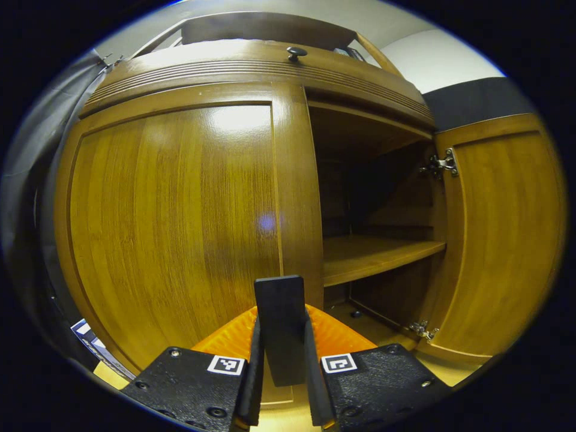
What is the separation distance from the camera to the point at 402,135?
252 mm

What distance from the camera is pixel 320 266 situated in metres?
0.148

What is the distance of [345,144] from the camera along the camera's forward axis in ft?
1.098

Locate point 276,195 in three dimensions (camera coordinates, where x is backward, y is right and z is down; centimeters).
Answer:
(-14.3, -0.8, -1.8)

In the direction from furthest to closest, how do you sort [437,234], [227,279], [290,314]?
1. [437,234]
2. [227,279]
3. [290,314]

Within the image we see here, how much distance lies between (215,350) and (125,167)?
0.163 meters

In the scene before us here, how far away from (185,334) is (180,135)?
0.626 feet

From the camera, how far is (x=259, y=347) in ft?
0.253

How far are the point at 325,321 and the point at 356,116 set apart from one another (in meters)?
0.247

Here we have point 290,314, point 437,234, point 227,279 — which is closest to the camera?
point 290,314

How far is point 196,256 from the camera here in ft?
0.415

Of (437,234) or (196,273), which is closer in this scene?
(196,273)

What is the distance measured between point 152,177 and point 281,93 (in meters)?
0.140

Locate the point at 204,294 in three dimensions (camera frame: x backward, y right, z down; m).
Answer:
(-0.126, -0.064, 0.069)

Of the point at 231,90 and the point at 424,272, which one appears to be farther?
the point at 424,272

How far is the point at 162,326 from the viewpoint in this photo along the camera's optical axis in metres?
0.113

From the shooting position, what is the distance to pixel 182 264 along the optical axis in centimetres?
12.3

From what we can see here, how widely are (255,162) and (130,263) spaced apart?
0.138 meters

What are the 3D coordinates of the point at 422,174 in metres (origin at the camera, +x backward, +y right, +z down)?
(-0.290, 0.253, -0.089)

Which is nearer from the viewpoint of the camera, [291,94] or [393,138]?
[291,94]

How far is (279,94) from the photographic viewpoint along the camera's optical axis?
145 millimetres

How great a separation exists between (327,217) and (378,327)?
39.2cm

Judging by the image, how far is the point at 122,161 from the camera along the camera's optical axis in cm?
11.0
